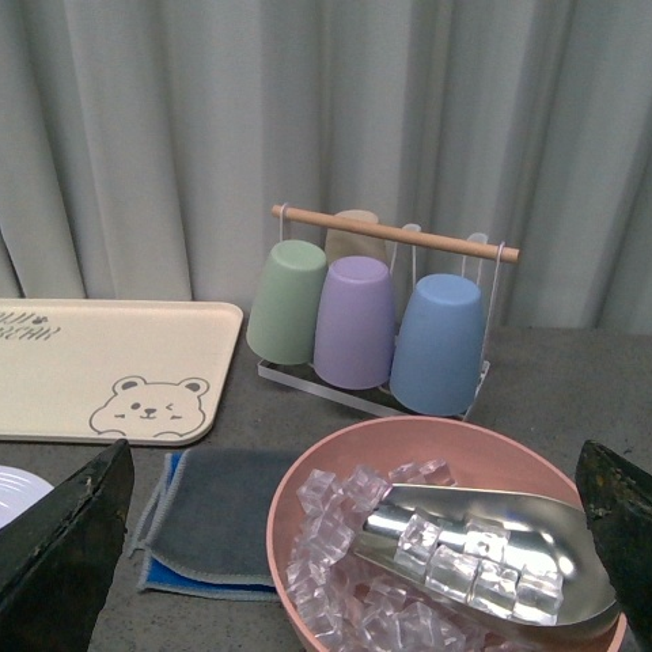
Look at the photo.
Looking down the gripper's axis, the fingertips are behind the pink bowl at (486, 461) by twenty-one centimetres.
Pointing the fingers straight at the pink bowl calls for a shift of thirteen centimetres to the right and twenty centimetres down.
